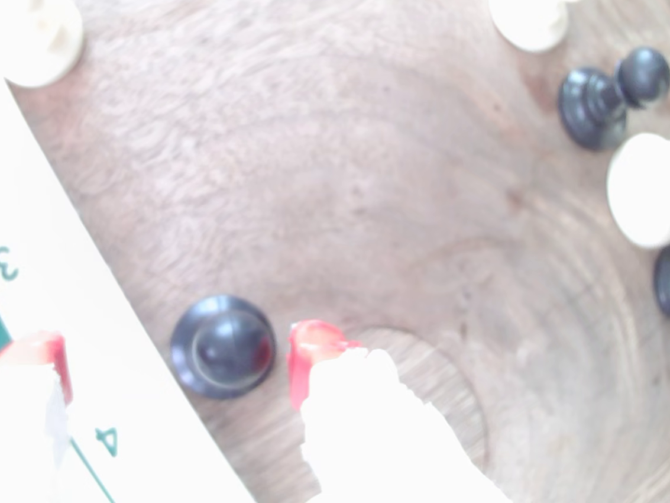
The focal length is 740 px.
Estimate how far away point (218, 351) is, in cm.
10.7
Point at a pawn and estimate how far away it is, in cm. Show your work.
Pixel: (223, 342)
Edge pixels: (170, 347), (275, 347)
Size in the image = 275 − 170 = 105 px
Physical size ≈ 1.6 cm
Depth = focal length × physical size / size in the image = 740 × 1.6 / 105 = 11.3 cm
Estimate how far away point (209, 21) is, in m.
0.144
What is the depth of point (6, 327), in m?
0.128
